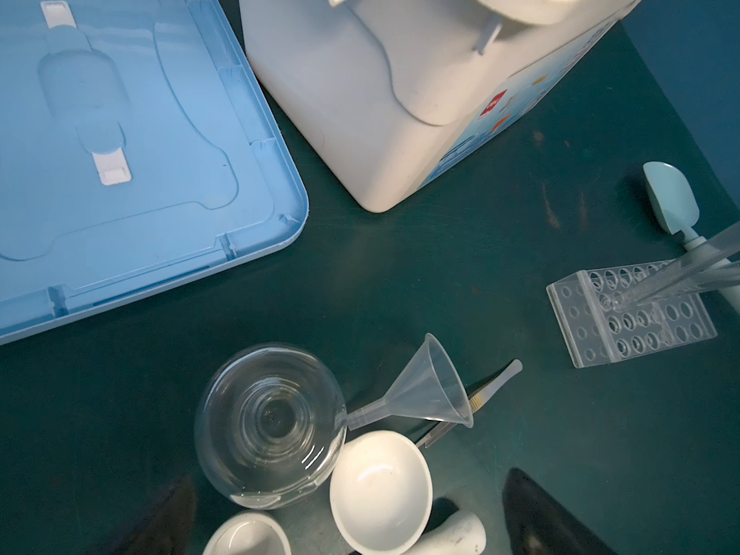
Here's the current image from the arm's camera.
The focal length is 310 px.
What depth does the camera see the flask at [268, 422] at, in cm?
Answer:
14 cm.
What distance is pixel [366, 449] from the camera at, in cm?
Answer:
That's 19 cm.
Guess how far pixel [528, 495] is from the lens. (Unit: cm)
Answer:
Pixel [528, 495] sits about 8 cm away.
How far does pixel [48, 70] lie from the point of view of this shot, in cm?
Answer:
Maybe 22 cm.
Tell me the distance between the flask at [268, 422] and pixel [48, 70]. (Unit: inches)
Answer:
Around 11 in, point to point.
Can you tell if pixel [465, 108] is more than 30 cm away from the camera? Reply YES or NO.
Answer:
NO
